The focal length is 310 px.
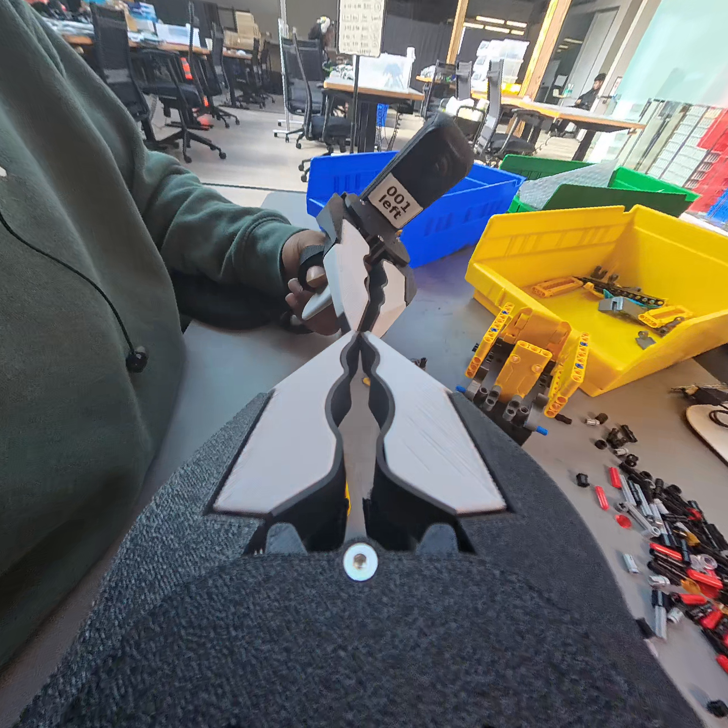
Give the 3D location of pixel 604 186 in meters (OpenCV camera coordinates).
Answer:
(0.409, -0.302, 0.520)

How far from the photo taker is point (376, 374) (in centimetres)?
10.3

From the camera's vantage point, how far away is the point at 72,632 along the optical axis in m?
0.149

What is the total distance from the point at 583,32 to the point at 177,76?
6296 millimetres

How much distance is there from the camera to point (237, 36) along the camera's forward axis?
4.675 metres

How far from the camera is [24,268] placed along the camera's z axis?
6.02 inches

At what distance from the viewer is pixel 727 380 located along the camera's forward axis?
0.340 m

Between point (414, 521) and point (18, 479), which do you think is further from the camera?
point (18, 479)

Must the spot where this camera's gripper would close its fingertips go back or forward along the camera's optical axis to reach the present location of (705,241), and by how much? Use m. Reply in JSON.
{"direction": "forward", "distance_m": 0.236}

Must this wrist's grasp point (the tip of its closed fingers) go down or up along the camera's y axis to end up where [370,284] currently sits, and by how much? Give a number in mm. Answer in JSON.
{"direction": "up", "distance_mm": 43}

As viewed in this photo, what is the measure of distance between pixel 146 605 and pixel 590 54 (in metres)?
7.735

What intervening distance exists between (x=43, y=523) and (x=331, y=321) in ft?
0.685

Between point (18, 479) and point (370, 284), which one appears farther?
point (370, 284)

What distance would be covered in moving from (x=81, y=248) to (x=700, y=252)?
64.6cm

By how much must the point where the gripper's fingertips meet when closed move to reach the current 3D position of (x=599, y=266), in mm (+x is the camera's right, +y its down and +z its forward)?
(374, -140, 332)

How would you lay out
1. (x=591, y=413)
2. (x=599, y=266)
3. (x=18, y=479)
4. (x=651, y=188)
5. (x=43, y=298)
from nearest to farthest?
1. (x=18, y=479)
2. (x=43, y=298)
3. (x=591, y=413)
4. (x=599, y=266)
5. (x=651, y=188)

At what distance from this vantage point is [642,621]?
16.9 centimetres

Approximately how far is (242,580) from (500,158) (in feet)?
12.596

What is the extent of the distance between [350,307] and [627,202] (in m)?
0.653

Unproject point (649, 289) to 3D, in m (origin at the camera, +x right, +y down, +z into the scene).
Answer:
(0.419, -0.109, 0.448)

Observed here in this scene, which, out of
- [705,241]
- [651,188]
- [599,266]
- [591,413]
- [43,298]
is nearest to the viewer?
[43,298]

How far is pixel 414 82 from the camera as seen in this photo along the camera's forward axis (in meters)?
4.955

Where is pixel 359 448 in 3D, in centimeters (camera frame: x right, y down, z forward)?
(-0.3, 6.6, 23.7)

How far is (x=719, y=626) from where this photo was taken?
0.568ft

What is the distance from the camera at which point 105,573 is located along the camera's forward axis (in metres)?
0.168

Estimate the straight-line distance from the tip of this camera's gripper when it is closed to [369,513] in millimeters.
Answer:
121

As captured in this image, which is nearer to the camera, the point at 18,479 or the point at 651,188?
the point at 18,479
